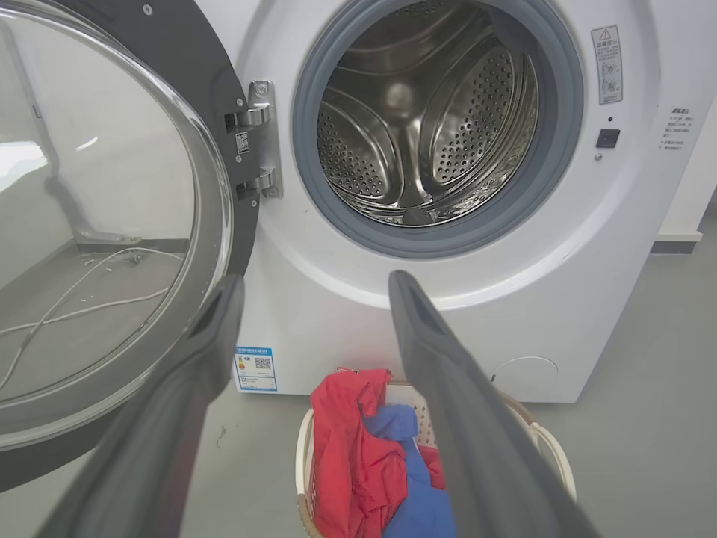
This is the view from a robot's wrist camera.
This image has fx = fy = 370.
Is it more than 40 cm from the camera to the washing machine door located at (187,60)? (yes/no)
No.

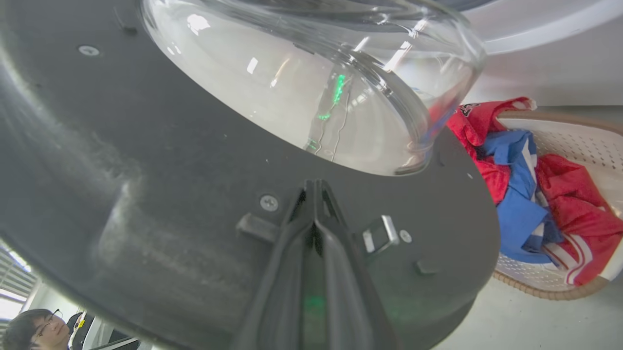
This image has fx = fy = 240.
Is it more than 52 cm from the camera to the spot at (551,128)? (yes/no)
No.

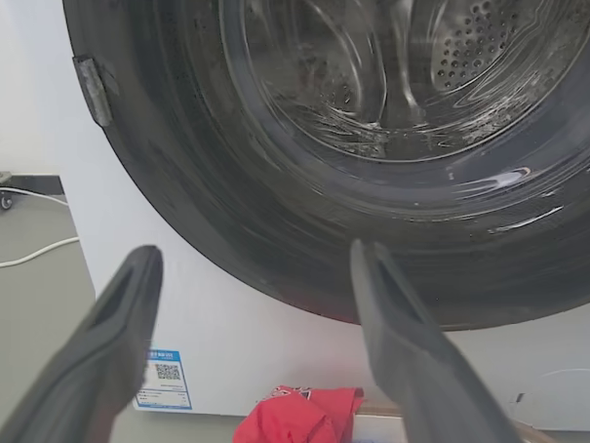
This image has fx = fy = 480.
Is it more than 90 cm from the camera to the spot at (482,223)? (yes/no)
No.

